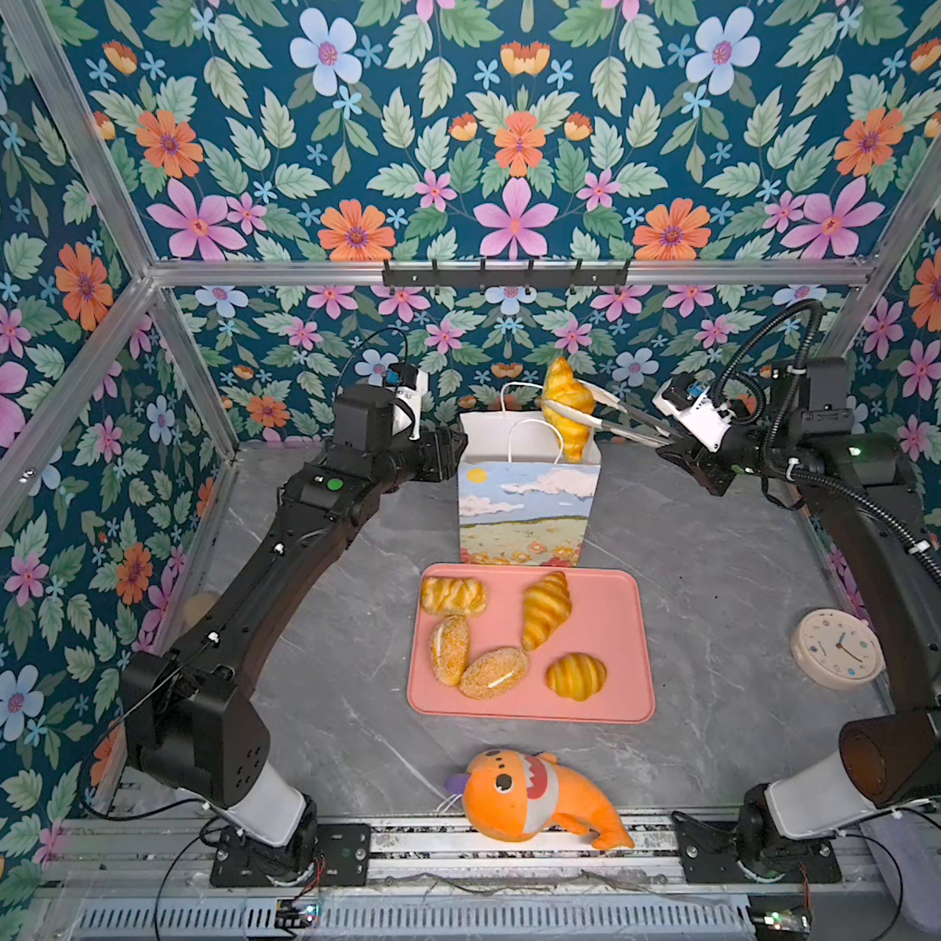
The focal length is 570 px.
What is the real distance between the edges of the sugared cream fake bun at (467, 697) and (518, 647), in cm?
10.8
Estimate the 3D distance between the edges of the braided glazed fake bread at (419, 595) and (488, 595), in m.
0.117
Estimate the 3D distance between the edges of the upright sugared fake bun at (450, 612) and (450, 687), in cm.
11.7
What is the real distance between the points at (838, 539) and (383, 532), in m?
0.767
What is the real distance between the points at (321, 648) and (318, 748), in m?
0.157
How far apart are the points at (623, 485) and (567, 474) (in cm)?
35.0
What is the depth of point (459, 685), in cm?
88.7
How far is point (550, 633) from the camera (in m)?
0.939
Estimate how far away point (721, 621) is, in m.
0.976
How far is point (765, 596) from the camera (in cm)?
101.1
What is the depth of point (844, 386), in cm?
54.7
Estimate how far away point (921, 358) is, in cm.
87.2
